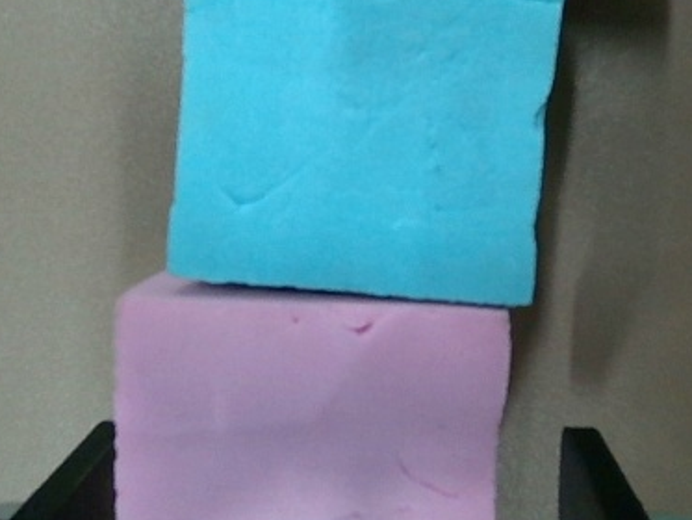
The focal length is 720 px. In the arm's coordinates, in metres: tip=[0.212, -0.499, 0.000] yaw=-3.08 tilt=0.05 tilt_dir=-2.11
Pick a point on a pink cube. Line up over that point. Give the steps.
Pink cube: at (310, 463)
Where the gripper would land: (350, 464)
Gap right in the image ≈ -0.004 m
Gap up in the image ≈ 0.021 m
Image right, in the arm's axes = (cos(yaw), sin(yaw)) = (cos(-3.08), sin(-3.08)) = (-0.998, -0.062)
Image up, in the arm's axes = (-sin(yaw), cos(yaw)) = (0.062, -0.998)
Move = gap right × image right + gap up × image up = -0.004 × (-0.998, -0.062) + 0.021 × (0.062, -0.998) = (0.005, -0.021) m
New position = tip + move = (0.212, -0.499) + (0.005, -0.021) = (0.217, -0.520) m
Length of the move = √(0.005² + (-0.021)²) = 0.022 m
Already lined up (within 0.02 m)? 0.022 ≥ 0.02, so no
